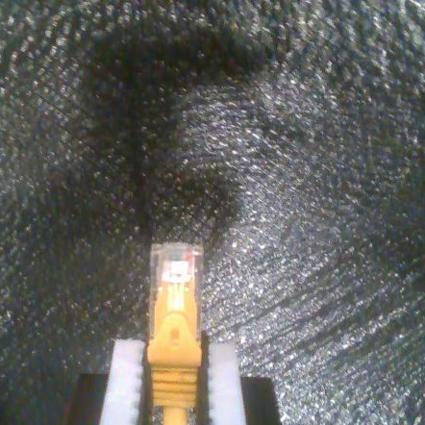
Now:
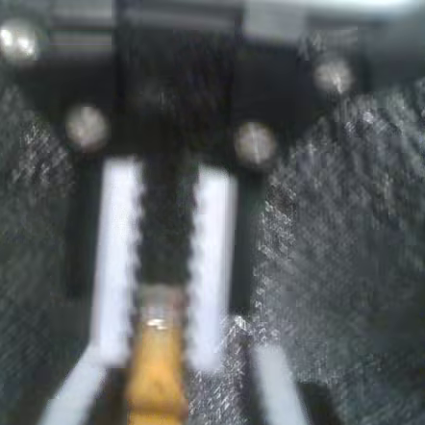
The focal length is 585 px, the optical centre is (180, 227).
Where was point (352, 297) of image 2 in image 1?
[345, 180]
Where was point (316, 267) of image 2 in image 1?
[308, 151]
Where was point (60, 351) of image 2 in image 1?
[47, 250]
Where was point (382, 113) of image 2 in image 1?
out of view
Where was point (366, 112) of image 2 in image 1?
out of view
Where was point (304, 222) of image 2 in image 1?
[294, 103]
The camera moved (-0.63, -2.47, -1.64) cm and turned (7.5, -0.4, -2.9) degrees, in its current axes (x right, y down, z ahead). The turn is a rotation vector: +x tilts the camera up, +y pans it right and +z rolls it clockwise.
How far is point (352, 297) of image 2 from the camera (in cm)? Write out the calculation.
Match in image 1: (345, 180)
Lens distortion: small
Without the rotation = (345, 180) rotated by (-7.5, 0.4, 2.9) degrees = (349, 265)
Shift in y = 265 − 297 = -32 px
Pixels from centre = 265 − 227 = 38 px
Depth = (focal length × move down − pixels from centre × move ahead) ÷ shift = (585 × (-2.47) − 38 × (-1.64)) ÷ (-32) = (-1444.95 − (-62.32)) ÷ (-32) = -1382.63 ÷ (-32) = 43.2 cm
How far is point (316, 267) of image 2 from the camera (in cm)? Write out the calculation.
Match in image 1: (308, 151)
Lens distortion: small
Without the rotation = (308, 151) rotated by (-7.5, 0.4, 2.9) degrees = (313, 235)
Shift in y = 235 − 267 = -32 px
Pixels from centre = 235 − 227 = 8 px
Depth = (focal length × move down − pixels from centre × move ahead) ÷ shift = (585 × (-2.47) − 8 × (-1.64)) ÷ (-32) = (-1444.95 − (-13.12)) ÷ (-32) = -1431.83 ÷ (-32) = 44.7 cm
